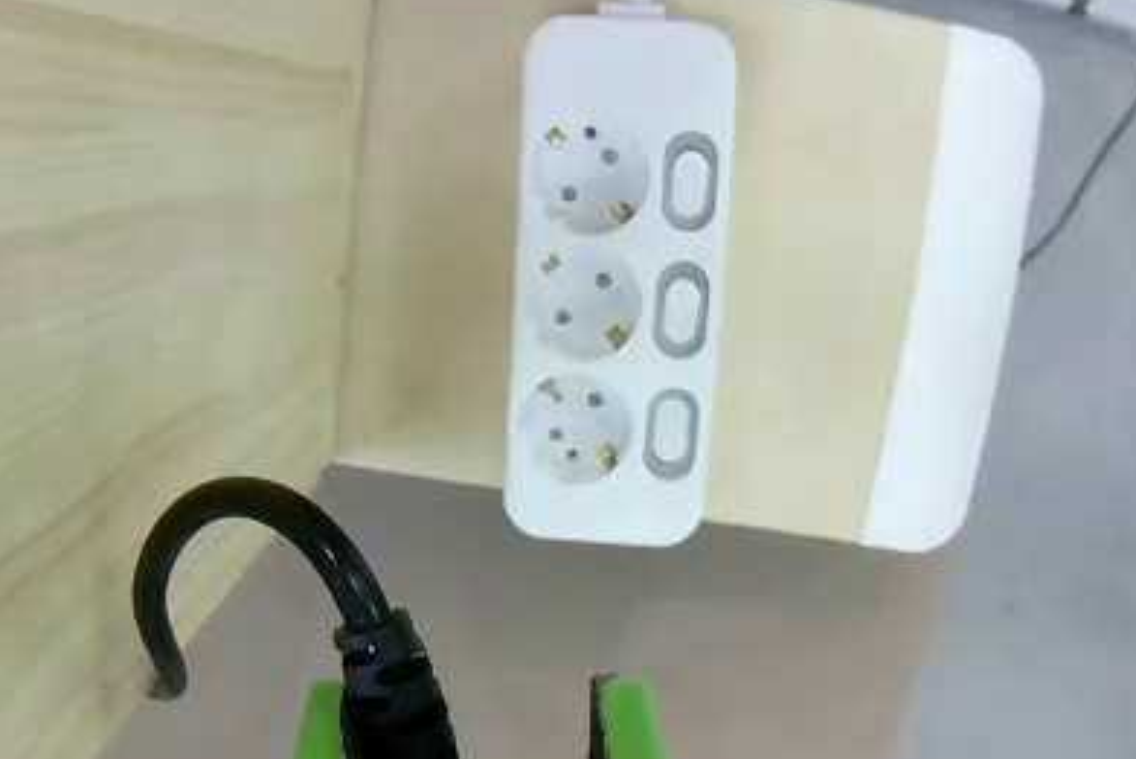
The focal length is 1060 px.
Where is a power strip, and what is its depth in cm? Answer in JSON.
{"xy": [626, 97], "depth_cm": 32.0}
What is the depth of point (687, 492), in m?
0.354
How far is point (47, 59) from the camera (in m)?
0.153
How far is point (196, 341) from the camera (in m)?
0.244
